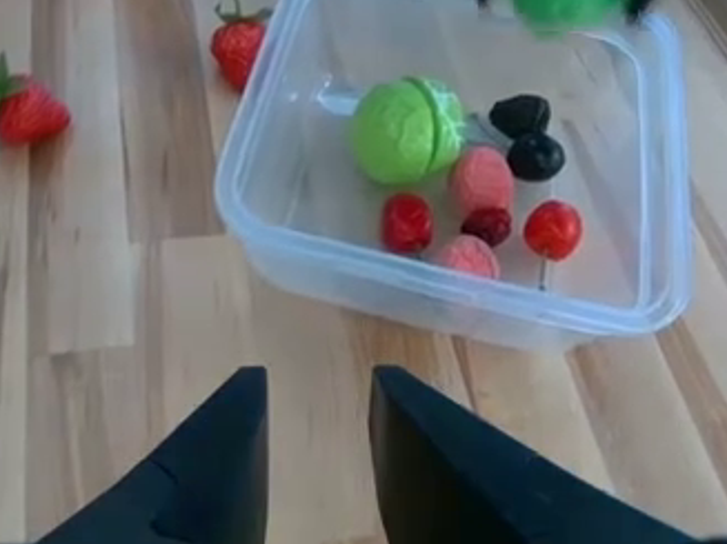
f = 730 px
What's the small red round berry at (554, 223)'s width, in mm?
Close to 23 mm.

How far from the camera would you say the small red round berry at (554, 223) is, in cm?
Roughly 31.7 cm from the viewpoint.

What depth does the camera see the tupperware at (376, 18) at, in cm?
About 35.4 cm.

